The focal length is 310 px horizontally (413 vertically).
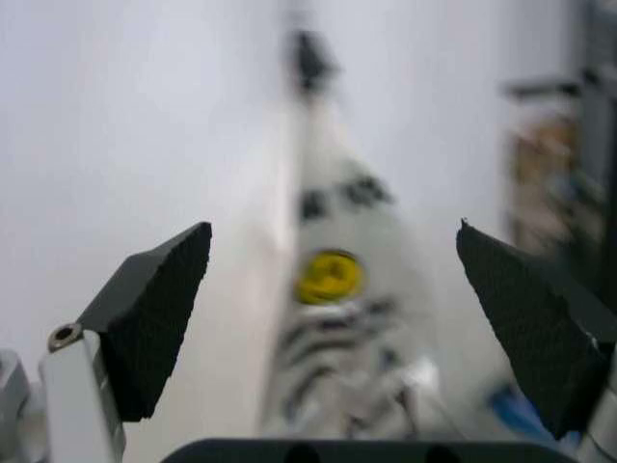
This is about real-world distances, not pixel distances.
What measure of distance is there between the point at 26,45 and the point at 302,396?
0.44 m

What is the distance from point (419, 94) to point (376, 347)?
33.3 centimetres

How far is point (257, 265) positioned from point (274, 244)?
32mm

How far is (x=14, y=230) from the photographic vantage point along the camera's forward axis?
30.8 centimetres

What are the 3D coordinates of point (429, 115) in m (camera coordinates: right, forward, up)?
(0.219, 0.559, 0.158)

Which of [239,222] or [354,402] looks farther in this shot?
[354,402]

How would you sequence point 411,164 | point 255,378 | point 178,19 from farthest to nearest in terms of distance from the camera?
point 411,164 → point 255,378 → point 178,19

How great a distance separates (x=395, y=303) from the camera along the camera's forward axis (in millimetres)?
493

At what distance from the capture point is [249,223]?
1.380 feet

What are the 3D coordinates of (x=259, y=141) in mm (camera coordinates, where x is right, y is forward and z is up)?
(-63, 418, 92)

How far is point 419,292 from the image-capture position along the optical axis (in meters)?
0.49

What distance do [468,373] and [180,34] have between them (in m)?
0.71

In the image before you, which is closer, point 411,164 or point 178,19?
point 178,19

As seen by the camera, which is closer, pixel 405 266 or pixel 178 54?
pixel 178 54

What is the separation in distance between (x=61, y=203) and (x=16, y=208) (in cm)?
3.6

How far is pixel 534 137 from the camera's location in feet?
2.38

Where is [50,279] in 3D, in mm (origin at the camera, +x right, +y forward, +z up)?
(-270, 325, -37)

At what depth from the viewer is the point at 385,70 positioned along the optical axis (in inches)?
19.86

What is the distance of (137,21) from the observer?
13.46 inches

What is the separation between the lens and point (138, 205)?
1.174 feet

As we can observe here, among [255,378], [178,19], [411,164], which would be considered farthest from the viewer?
[411,164]

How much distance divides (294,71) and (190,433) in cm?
38.9

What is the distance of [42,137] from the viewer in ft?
1.02
